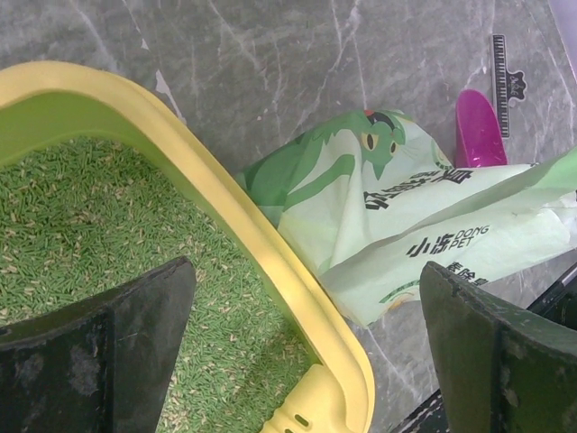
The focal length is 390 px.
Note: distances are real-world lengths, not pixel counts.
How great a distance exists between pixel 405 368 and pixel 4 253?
0.385m

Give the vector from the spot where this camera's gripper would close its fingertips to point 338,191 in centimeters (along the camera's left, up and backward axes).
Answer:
(-2.7, 3.5, -11.0)

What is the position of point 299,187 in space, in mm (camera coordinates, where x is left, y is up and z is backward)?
(-9, 22, -288)

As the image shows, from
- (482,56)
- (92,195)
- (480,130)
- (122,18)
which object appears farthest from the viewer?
(482,56)

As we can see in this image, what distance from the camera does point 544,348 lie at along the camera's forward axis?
6.4 cm

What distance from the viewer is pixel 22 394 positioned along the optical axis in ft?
0.224

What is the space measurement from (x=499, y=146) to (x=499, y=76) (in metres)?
0.131

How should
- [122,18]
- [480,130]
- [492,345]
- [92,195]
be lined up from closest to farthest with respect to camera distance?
1. [492,345]
2. [92,195]
3. [122,18]
4. [480,130]

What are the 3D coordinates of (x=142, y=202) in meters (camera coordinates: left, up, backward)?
(0.116, 0.011, -0.323)

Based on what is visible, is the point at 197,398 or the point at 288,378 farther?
the point at 288,378

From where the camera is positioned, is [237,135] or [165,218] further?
[237,135]

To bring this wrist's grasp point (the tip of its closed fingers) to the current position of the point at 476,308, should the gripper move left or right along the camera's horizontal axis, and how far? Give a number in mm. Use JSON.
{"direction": "right", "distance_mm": 39}

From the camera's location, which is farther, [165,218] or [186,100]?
[186,100]

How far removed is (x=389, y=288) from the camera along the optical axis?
209 millimetres

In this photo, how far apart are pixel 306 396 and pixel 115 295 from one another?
22.8cm

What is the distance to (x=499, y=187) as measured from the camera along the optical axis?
0.164 metres

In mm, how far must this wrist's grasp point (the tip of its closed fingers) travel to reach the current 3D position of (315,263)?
110

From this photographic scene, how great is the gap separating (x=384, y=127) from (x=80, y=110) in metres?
0.218

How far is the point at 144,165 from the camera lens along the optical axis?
331mm

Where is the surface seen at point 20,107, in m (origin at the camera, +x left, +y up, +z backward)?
(0.134, 0.055, -0.206)

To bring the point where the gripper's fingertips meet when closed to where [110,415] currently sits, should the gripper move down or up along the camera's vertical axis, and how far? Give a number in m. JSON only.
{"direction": "down", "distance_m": 0.028}

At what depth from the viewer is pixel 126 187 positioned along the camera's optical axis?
321 millimetres

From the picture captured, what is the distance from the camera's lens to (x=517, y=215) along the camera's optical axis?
0.703 ft

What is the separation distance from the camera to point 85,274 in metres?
0.306

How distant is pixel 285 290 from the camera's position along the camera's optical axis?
0.245 meters

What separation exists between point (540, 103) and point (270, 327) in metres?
0.511

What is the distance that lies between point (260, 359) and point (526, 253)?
0.236 meters
